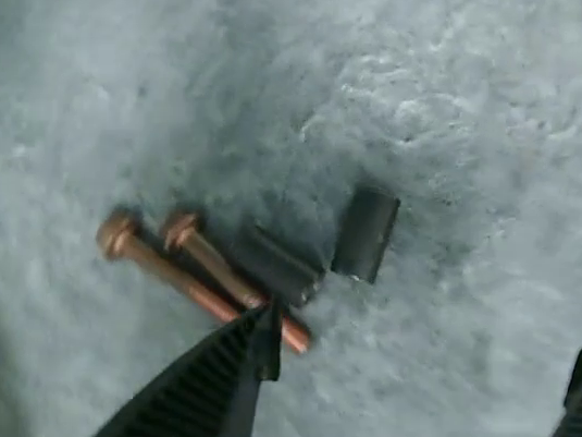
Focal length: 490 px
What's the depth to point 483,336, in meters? 0.174 m
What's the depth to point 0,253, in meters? 0.225 m
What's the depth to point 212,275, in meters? 0.196 m
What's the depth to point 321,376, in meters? 0.186 m
